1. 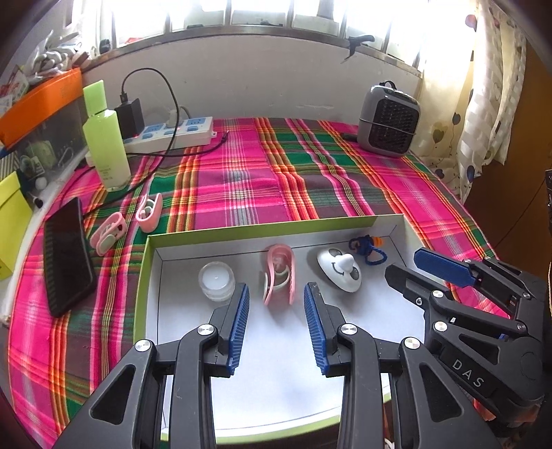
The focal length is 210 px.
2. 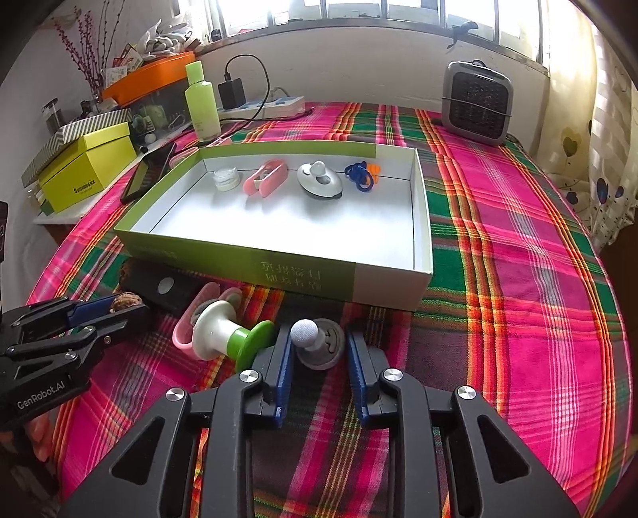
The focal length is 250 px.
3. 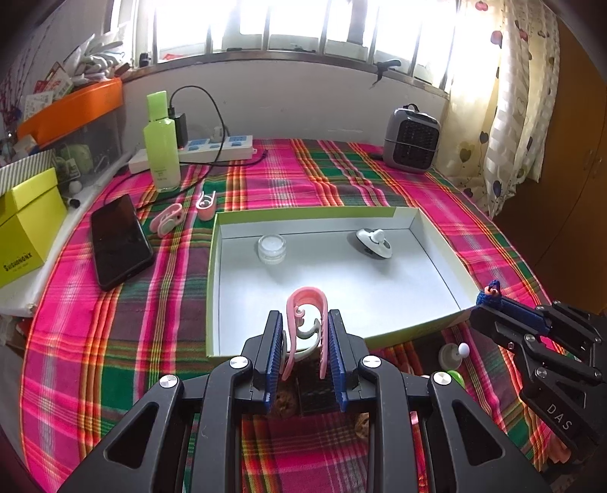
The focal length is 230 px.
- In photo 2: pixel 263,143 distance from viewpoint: 22.5 centimeters
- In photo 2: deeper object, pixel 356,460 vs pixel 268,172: pixel 268,172
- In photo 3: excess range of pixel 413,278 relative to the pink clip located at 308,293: 10.8 centimeters
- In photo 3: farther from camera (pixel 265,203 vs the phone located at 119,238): pixel 265,203
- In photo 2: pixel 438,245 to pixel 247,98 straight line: 65.1 centimeters
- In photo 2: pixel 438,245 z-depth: 16.3 centimeters
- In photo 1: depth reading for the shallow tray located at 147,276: 13.5 centimeters
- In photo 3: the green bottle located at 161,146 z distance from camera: 25.5 centimeters
